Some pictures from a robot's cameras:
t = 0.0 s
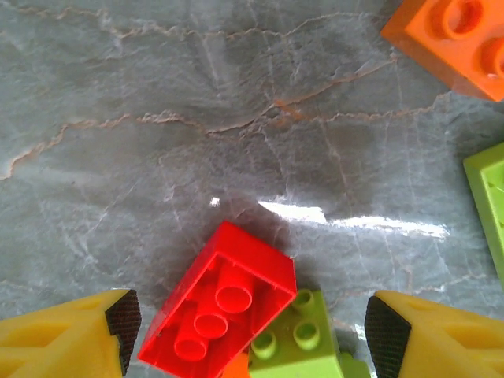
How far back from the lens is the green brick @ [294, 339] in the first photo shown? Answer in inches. 4.2
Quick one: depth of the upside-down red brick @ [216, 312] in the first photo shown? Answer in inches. 4.3
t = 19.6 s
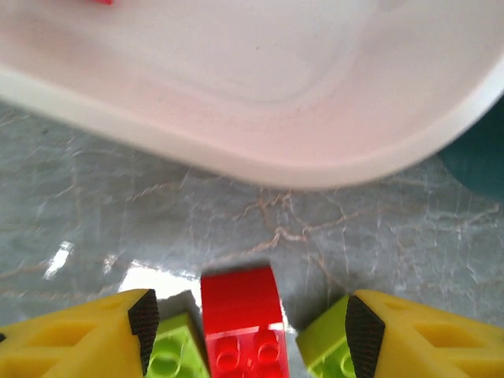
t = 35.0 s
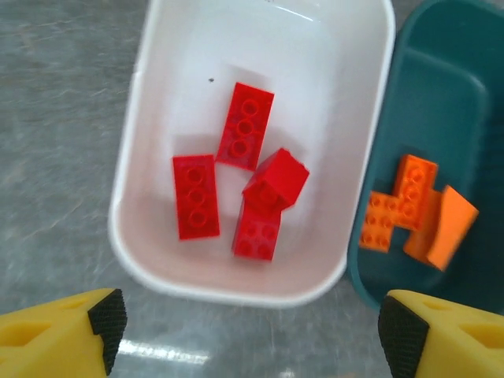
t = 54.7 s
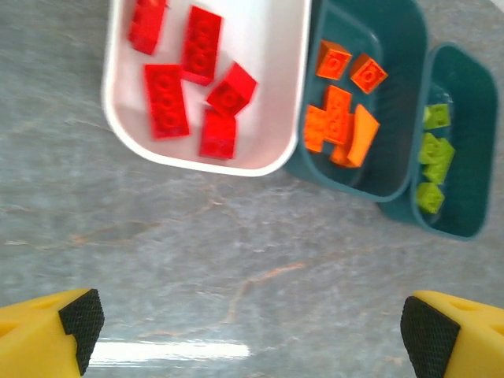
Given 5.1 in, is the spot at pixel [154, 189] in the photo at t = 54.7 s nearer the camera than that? nope
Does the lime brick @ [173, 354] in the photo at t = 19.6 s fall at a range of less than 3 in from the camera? nope
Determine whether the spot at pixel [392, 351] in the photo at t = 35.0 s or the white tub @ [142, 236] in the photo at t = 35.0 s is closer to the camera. spot at pixel [392, 351] in the photo at t = 35.0 s
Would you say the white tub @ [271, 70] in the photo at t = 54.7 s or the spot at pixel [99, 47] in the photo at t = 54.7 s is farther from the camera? white tub @ [271, 70] in the photo at t = 54.7 s
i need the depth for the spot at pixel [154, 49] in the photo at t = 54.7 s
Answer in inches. 10.7
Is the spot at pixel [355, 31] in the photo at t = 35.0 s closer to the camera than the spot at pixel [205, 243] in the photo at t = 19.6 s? nope
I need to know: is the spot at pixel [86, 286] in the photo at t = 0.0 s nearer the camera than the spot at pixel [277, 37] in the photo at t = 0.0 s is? nope
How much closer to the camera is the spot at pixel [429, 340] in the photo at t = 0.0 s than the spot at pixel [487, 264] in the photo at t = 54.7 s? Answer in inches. 18.8
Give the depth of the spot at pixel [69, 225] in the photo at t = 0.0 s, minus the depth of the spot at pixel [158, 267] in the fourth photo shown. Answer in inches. -6.4
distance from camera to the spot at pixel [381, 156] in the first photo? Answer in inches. 4.1
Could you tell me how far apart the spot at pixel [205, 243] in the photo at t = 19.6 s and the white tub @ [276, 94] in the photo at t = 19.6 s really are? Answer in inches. 2.6
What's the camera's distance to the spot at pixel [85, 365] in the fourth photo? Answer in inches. 3.4
